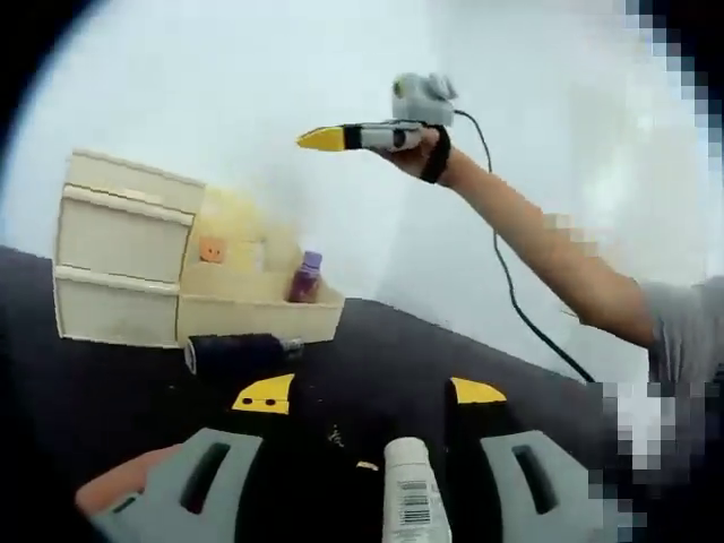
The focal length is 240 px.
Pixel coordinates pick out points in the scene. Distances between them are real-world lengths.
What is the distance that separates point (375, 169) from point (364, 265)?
268 mm

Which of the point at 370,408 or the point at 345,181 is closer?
the point at 370,408

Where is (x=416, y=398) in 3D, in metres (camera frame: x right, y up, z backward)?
(0.054, -0.135, -0.228)

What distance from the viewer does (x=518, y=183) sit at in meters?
0.524

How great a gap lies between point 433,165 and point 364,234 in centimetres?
38.9

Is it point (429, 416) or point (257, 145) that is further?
point (257, 145)

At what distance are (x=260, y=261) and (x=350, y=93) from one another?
17.31 inches

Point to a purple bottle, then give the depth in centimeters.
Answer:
(303,277), 31.3 centimeters

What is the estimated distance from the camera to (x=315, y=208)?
1.632 ft

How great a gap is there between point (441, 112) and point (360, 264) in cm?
48.7

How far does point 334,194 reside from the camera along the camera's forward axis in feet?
1.722

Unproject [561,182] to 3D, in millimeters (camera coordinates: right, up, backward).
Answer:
(522, 239, -448)

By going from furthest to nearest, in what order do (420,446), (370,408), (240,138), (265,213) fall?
1. (265,213)
2. (240,138)
3. (370,408)
4. (420,446)

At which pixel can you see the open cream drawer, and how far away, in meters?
[259,316], 0.225 meters

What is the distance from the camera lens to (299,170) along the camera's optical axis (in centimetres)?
43.5

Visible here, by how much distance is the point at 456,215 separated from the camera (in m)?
0.627

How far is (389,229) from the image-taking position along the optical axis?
0.715m

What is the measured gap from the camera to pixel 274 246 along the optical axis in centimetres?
37.3

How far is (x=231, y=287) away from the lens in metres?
0.256
